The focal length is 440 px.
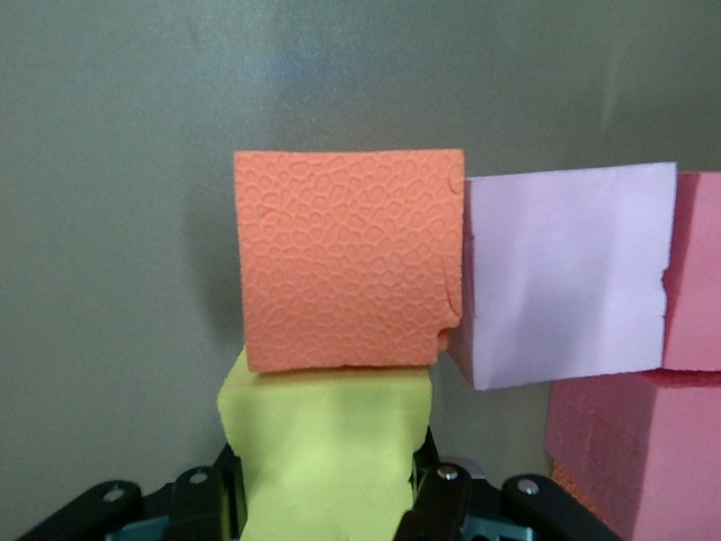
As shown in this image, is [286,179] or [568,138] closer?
[286,179]

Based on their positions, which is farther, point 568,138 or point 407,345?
point 568,138

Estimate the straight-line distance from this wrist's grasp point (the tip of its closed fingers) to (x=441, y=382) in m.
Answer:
0.055

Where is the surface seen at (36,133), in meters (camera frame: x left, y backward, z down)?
(0.120, -0.159, -0.051)

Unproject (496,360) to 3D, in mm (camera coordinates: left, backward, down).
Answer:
(-36, -119, 24)

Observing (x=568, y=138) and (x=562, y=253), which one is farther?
(x=568, y=138)

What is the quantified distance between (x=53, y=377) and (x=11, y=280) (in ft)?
0.138

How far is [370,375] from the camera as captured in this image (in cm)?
12.4

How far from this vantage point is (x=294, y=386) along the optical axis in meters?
0.121

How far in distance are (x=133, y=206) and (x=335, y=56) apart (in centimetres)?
9.6

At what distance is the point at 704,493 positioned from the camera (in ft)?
0.450

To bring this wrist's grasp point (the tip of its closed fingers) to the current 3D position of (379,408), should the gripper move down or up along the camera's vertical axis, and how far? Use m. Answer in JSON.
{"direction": "up", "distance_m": 0.021}

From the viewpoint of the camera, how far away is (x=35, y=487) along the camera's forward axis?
18.6cm

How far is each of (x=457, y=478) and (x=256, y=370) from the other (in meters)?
0.060

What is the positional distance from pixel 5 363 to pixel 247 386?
125 mm

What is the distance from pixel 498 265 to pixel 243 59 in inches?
4.69

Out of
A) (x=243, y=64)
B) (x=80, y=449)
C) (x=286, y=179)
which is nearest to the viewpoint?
(x=286, y=179)

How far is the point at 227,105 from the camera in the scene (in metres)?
0.162

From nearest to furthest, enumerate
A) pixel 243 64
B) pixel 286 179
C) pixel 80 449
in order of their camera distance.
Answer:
pixel 286 179
pixel 243 64
pixel 80 449

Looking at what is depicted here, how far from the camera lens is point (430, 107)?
16.8cm

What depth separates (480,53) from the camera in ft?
0.544

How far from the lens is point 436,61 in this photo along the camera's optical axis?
0.542 feet

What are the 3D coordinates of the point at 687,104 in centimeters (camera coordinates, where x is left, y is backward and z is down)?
(-13.3, -17.6, -6.9)

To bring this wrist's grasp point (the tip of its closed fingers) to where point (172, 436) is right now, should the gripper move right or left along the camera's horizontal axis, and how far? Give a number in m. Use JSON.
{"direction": "left", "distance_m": 0.071}

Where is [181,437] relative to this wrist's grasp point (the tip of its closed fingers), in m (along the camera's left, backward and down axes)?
(0.068, -0.024, 0.012)

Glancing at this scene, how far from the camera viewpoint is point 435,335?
0.121 metres
